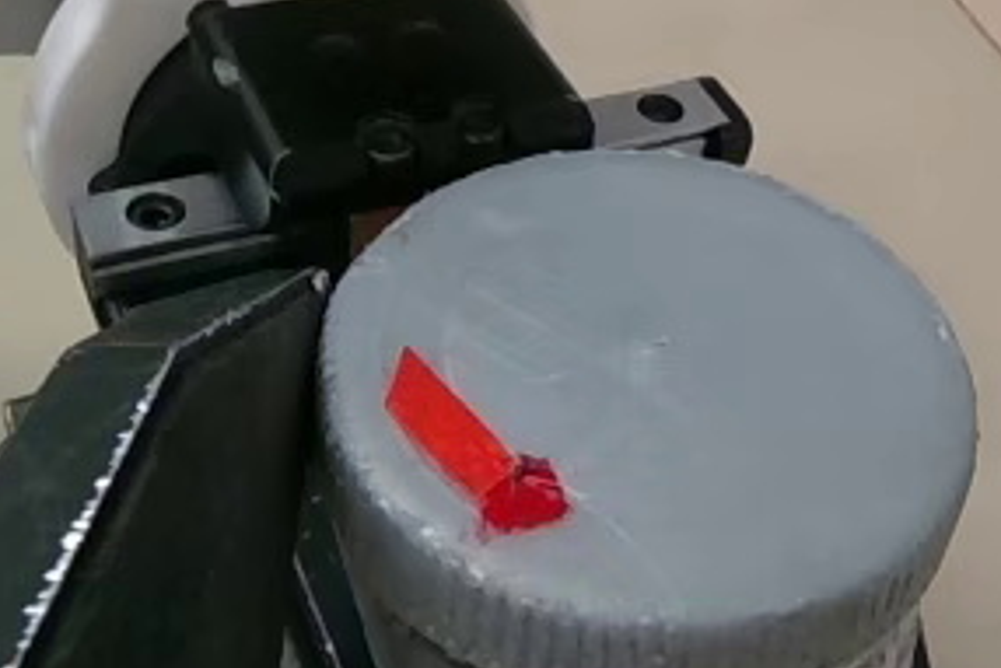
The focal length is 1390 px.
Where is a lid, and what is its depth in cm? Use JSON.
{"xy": [740, 389], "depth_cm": 9.5}
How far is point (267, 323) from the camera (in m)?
0.085
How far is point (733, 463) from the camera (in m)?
0.090
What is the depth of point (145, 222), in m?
0.137
